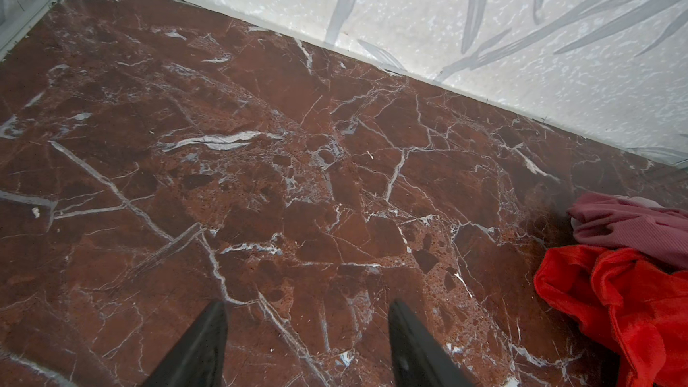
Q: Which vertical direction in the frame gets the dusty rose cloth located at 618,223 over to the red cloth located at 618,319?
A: down
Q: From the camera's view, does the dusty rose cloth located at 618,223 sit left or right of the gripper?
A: right
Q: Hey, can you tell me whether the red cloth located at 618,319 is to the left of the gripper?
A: no
